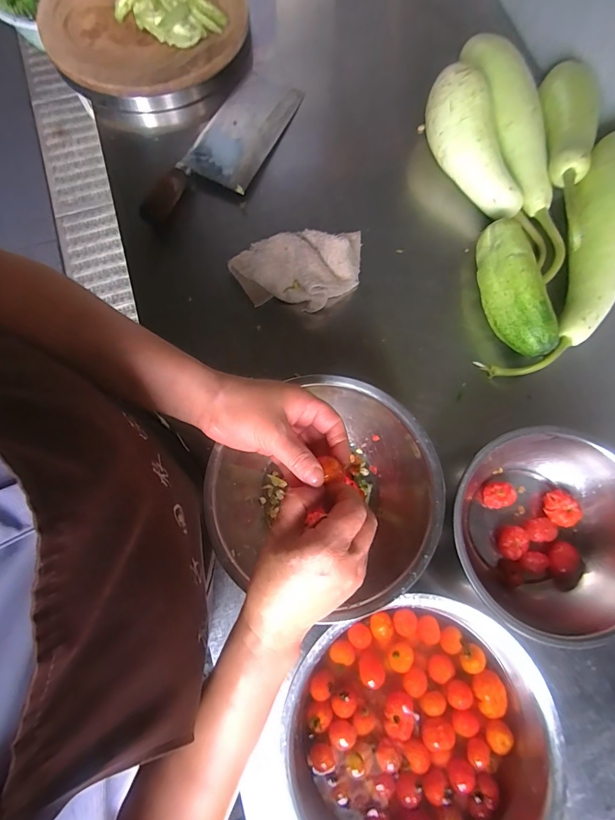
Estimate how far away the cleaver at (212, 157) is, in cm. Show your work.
Opposite edges: (272, 80), (152, 224)
Real size ≈ 28.5 cm
Size in the image = sqrt((272 - 152)^2 + (224 - 80)^2) = 187 px
Focal length ≈ 380 px
Depth = focal length * real size / size in the image = 380 * 28.5 / 187 = 57.9 cm
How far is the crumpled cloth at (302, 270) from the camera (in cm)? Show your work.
Opposite edges: (227, 266), (359, 273)
Real size ≈ 17.9 cm
Size in the image = sqrt((359 - 227)^2 + (273 - 266)^2) = 132 px
Depth = focal length * real size / size in the image = 380 * 17.9 / 132 = 51.5 cm
